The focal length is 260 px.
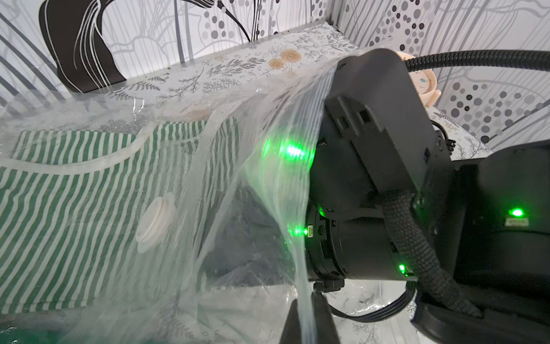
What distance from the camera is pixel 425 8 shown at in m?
0.462

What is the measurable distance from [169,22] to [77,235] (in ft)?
1.065

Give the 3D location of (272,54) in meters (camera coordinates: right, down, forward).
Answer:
(-0.002, -0.216, 0.498)

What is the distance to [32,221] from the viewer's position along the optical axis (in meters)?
0.301

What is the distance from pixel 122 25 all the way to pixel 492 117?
663 millimetres

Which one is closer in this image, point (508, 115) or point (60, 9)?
point (60, 9)

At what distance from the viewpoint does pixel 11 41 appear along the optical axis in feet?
1.167

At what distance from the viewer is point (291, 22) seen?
22.11 inches

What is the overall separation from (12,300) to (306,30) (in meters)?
0.581

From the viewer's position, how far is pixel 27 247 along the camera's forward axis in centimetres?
28.8

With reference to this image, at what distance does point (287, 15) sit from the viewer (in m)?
0.545

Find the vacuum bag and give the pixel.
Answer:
(187, 311)

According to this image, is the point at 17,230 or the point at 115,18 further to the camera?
the point at 115,18

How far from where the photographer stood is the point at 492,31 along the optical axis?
1.291ft

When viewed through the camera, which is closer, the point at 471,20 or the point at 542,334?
the point at 542,334

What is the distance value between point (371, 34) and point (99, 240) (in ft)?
2.048

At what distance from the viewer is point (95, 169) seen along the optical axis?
1.110ft

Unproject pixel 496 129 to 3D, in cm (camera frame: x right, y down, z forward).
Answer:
(43.8, -7.8, 46.1)
